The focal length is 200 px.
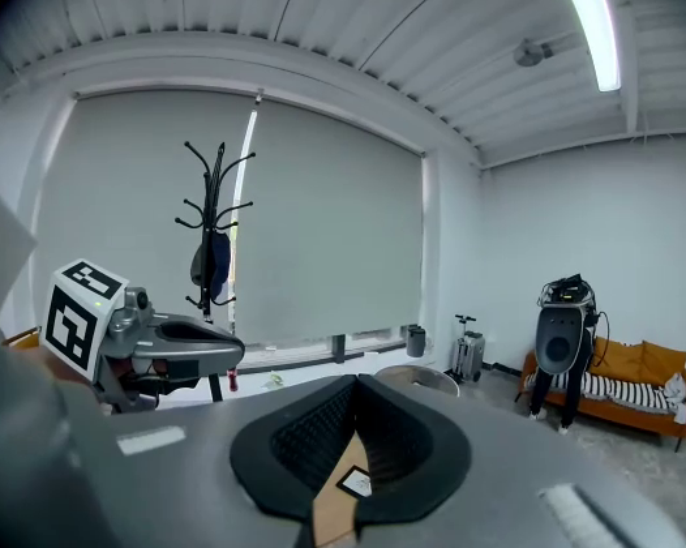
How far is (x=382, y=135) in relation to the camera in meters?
1.73

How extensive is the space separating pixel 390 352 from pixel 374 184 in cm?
169.1

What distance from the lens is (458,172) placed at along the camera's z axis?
2.02 meters

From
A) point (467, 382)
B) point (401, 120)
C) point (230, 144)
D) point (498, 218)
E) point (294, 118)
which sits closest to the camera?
point (230, 144)

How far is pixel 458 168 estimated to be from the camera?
2020 millimetres

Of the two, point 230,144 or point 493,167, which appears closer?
point 230,144

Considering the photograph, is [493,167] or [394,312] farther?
[493,167]

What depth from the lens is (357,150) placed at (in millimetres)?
1653

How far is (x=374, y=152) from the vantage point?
5.674ft

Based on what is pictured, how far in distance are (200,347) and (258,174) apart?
58.34 inches

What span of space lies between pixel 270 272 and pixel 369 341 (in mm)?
1307

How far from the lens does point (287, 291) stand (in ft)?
4.72

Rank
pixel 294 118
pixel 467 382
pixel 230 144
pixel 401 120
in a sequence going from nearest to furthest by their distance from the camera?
pixel 230 144 → pixel 294 118 → pixel 401 120 → pixel 467 382

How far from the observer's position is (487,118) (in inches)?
59.27

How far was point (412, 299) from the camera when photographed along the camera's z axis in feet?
6.52

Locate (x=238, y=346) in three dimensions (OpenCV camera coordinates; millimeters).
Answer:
(-112, 75, 190)

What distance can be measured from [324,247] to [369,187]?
2.352ft

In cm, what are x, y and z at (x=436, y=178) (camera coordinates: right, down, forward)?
(98.4, -104.4, 187.6)

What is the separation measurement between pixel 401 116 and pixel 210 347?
7.296 ft

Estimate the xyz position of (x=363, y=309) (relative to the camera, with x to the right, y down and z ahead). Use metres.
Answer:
(0.178, 0.319, 1.726)

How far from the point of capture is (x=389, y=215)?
1.82 m

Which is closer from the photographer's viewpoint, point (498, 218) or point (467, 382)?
point (467, 382)

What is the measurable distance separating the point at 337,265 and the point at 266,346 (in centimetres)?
89.8
